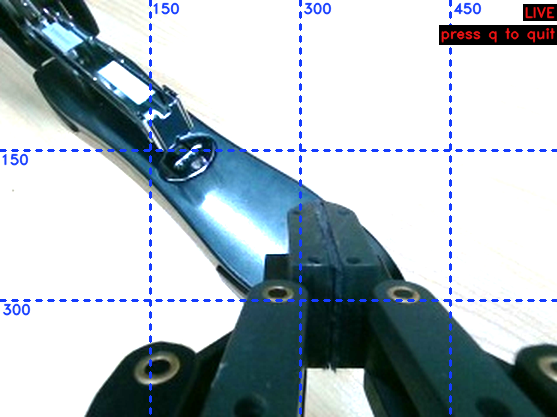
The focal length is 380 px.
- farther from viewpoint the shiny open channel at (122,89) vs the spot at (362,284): shiny open channel at (122,89)
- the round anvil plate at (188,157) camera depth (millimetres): 174
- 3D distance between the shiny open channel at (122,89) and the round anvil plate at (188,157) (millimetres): 40
